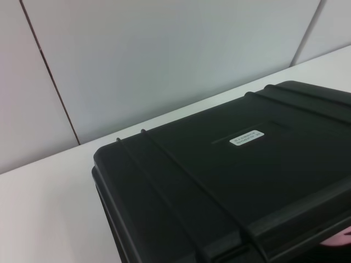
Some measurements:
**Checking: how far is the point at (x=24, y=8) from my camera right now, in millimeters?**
Somewhere near 243 millimeters.

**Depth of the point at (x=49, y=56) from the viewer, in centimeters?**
It's roughly 28.0 centimeters from the lens.

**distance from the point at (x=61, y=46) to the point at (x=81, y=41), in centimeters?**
Roughly 1.7 centimeters.

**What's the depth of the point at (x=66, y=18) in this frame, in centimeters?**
Around 26.3 centimeters.

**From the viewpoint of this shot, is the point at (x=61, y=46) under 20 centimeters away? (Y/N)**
N

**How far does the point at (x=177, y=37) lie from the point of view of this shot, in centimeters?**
Roughly 33.9 centimeters from the viewpoint.

